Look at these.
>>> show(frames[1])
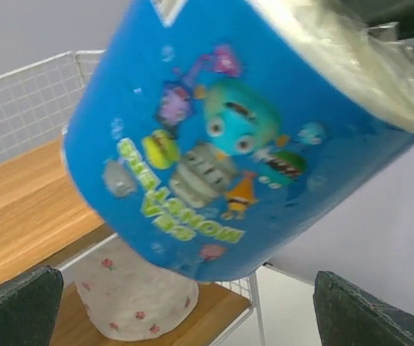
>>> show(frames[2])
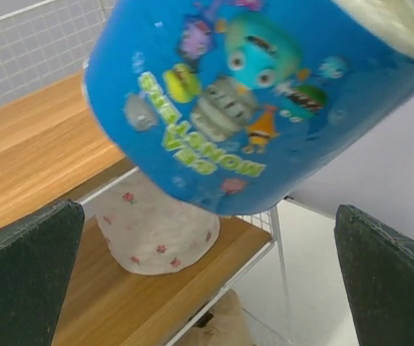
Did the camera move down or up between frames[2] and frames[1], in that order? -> Up.
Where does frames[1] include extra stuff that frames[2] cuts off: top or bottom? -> Top.
